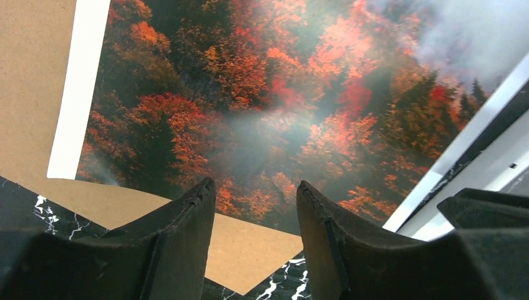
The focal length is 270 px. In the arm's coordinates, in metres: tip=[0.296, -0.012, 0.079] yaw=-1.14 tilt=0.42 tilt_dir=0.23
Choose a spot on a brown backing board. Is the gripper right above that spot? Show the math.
Brown backing board: pixel (250, 249)
Going straight down, the gripper lands at: (249, 139)
Error right in the image: about -0.001 m
Error up in the image: about -0.116 m
Image right, in the arm's axes = (cos(yaw), sin(yaw)) = (cos(-1.14), sin(-1.14)) = (0.418, -0.909)
Image up, in the arm's axes = (-sin(yaw), cos(yaw)) = (0.909, 0.418)
Move = error right * image right + error up * image up = -0.001 * (0.418, -0.909) + (-0.116) * (0.909, 0.418) = (-0.106, -0.048) m
New position = tip + move = (0.296, -0.012) + (-0.106, -0.048) = (0.190, -0.060) m
Length of the move = sqrt((-0.106)^2 + (-0.048)^2) = 0.116 m
Lined up (within 0.02 m)? 0.116 >= 0.02, so no
